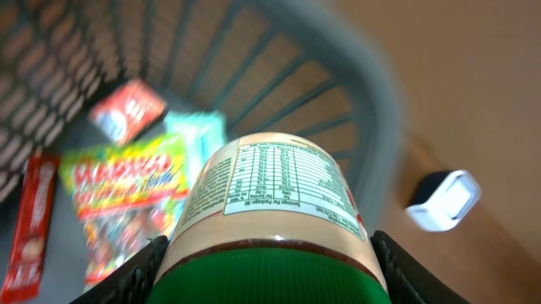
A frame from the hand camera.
Find the true width of the colourful snack packet at [132, 108]. (Unit: cm) Just the number.
7.9
What's the z-distance of the colourful snack packet at [132, 108] from the camera in cm? Just the number.
34.6
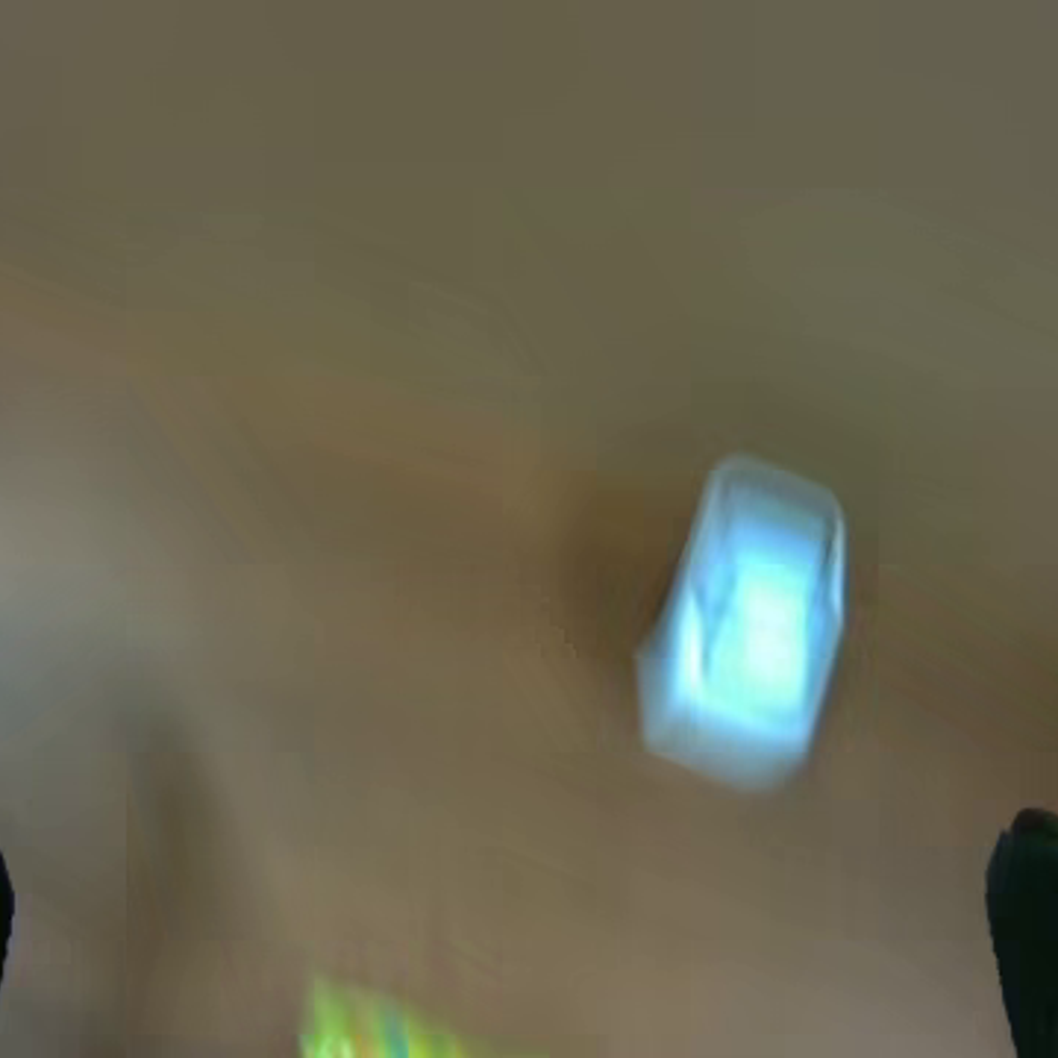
Find the true width of the small white box at [747, 636]. (Unit: cm) Just the number.
10.7
What's the z-distance of the small white box at [747, 636] from the camera in cm? Just the number.
57.6
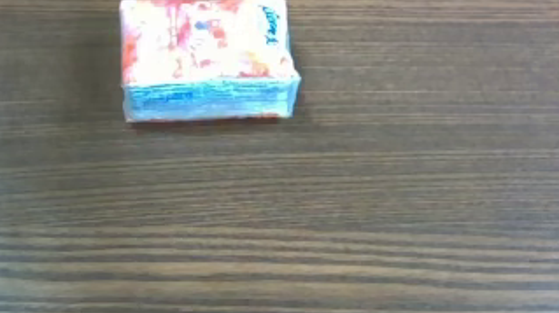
What's the z-distance of the colourful snack packet at [211, 70] from the camera in cm? Just the number.
23.5
